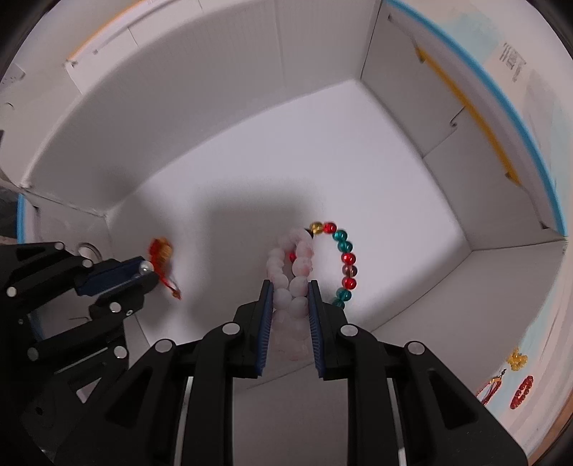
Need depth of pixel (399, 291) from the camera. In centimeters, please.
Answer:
It's roughly 16.4 cm from the lens.
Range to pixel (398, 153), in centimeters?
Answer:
I'd estimate 18.0 cm.
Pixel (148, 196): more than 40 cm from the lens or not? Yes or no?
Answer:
no
